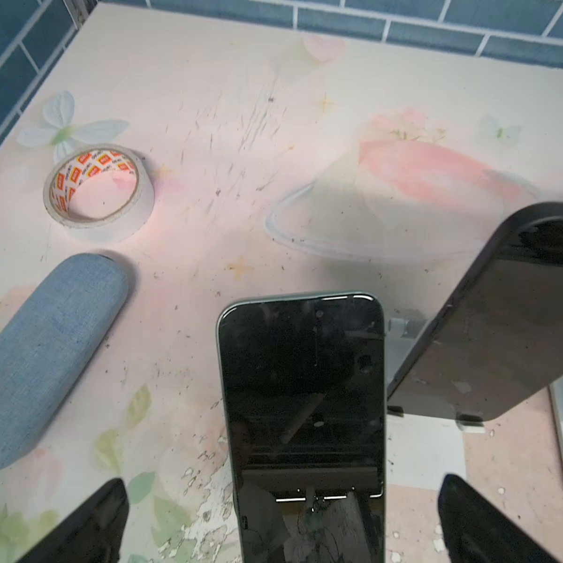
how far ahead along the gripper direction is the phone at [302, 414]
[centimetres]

4.0 cm

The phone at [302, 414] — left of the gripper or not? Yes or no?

no

